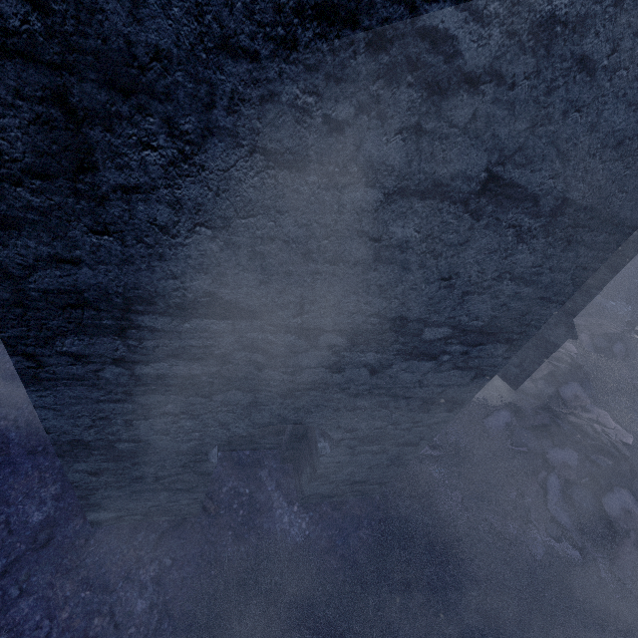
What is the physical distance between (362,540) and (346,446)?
5.73 feet

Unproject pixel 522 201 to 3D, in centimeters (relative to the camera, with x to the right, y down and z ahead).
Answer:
(106, -61, 166)

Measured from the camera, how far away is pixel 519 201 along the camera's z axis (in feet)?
5.43

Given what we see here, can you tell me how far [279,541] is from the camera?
377 cm

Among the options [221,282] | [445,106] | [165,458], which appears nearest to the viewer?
[445,106]

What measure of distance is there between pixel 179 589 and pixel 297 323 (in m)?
3.25

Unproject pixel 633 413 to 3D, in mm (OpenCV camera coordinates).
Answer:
(7106, 2128, 7207)

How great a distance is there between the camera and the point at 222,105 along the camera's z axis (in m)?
1.14

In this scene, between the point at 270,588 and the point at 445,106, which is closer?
the point at 445,106

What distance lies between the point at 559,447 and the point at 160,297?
21.8 ft

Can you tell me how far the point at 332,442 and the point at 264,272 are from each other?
87.0 inches

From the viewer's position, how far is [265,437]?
4312 millimetres

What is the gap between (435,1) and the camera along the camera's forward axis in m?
1.06

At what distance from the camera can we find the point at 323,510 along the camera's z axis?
4172mm

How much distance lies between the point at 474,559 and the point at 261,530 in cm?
272

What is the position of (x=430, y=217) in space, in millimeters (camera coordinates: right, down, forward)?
(562, -512, 1614)

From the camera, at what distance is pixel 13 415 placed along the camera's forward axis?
3947mm

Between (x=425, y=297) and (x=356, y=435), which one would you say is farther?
(x=356, y=435)

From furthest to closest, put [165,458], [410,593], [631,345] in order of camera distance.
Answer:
[631,345] > [410,593] > [165,458]

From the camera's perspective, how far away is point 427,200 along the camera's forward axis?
1547 millimetres

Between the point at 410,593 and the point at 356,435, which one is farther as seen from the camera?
the point at 410,593

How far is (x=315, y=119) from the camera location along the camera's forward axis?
1221mm

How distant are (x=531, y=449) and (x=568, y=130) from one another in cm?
564
